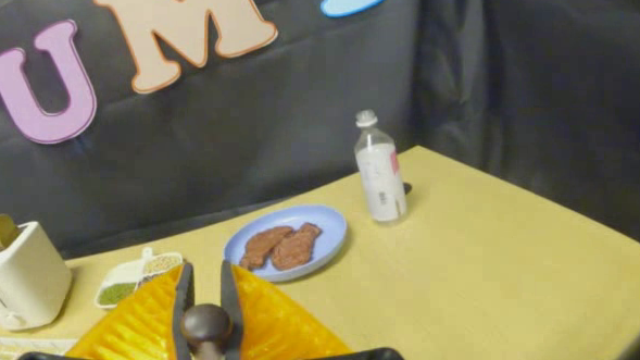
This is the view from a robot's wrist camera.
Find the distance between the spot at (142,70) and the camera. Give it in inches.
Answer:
approximately 27.6 in
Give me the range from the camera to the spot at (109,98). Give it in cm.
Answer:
approximately 70.2 cm
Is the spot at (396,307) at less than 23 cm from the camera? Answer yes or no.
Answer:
no
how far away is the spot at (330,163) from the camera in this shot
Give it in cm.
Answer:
approximately 85.9 cm
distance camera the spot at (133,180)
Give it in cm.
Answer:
approximately 79.2 cm
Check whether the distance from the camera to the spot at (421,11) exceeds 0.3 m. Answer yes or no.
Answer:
yes
